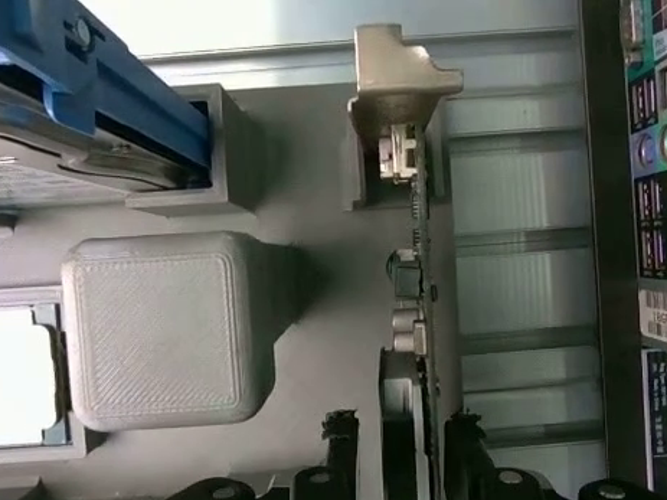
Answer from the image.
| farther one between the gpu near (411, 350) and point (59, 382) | point (59, 382) |
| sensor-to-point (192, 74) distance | 9.1 in |
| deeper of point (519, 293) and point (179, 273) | point (519, 293) |
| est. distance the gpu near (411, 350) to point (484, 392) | 3.6 in |
